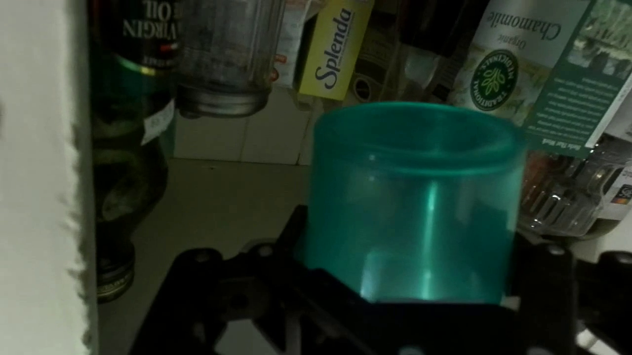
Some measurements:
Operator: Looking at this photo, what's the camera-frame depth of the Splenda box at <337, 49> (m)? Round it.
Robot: I'd say 0.33 meters.
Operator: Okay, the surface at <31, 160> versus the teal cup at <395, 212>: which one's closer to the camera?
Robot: The surface at <31, 160> is nearer the lens.
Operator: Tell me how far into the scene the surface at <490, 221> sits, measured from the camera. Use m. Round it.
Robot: Its depth is about 0.12 meters.
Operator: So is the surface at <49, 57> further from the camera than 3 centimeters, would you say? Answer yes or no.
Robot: Yes
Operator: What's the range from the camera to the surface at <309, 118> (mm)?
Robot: 466 millimeters from the camera.
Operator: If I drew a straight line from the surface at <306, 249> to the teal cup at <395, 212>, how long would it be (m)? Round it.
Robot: Around 0.04 meters, point to point.
